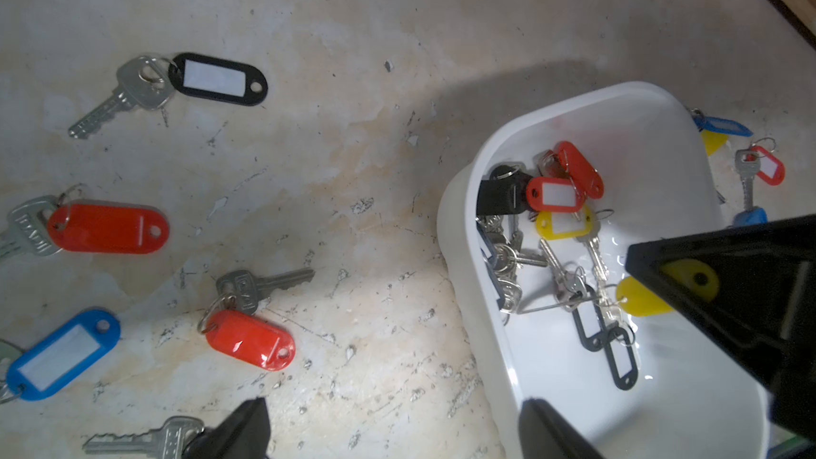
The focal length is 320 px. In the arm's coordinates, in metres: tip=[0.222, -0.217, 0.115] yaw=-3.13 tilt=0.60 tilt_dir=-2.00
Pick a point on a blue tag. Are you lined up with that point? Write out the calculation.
Blue tag: pixel (48, 366)
Going straight down, the gripper lands at: (358, 334)
Gap right in the image ~ -0.148 m
Gap up in the image ~ -0.004 m
Image right, in the arm's axes = (cos(yaw), sin(yaw)) = (cos(-3.13), sin(-3.13)) = (-1.000, -0.012)
Image up, in the arm's axes = (-sin(yaw), cos(yaw)) = (0.012, -1.000)
Move = gap right * image right + gap up * image up = -0.148 * (-1.000, -0.012) + (-0.004) * (0.012, -1.000) = (0.148, 0.006) m
Target = tip + move = (0.222, -0.217) + (0.148, 0.006) = (0.370, -0.211) m
Distance to move = sqrt(0.148**2 + 0.006**2) = 0.148 m
Lined up (within 0.02 m)? 0.148 >= 0.02, so no
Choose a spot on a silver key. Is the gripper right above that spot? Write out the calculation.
Silver key: pixel (144, 88)
Going straight down, the gripper lands at: (358, 334)
Gap right in the image ~ -0.114 m
Gap up in the image ~ 0.127 m
Image right, in the arm's axes = (cos(yaw), sin(yaw)) = (cos(-3.13), sin(-3.13)) = (-1.000, -0.012)
Image up, in the arm's axes = (-sin(yaw), cos(yaw)) = (0.012, -1.000)
Move = gap right * image right + gap up * image up = -0.114 * (-1.000, -0.012) + 0.127 * (0.012, -1.000) = (0.116, -0.126) m
Target = tip + move = (0.222, -0.217) + (0.116, -0.126) = (0.338, -0.343) m
Distance to move = sqrt(0.116**2 + (-0.126)**2) = 0.171 m
Lined up (within 0.02 m)? 0.171 >= 0.02, so no
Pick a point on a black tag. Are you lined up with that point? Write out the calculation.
Black tag: pixel (226, 81)
Going straight down, the gripper lands at: (358, 334)
Gap right in the image ~ -0.074 m
Gap up in the image ~ 0.136 m
Image right, in the arm's axes = (cos(yaw), sin(yaw)) = (cos(-3.13), sin(-3.13)) = (-1.000, -0.012)
Image up, in the arm's axes = (-sin(yaw), cos(yaw)) = (0.012, -1.000)
Move = gap right * image right + gap up * image up = -0.074 * (-1.000, -0.012) + 0.136 * (0.012, -1.000) = (0.076, -0.135) m
Target = tip + move = (0.222, -0.217) + (0.076, -0.135) = (0.298, -0.352) m
Distance to move = sqrt(0.076**2 + (-0.135)**2) = 0.155 m
Lined up (within 0.02 m)? 0.155 >= 0.02, so no
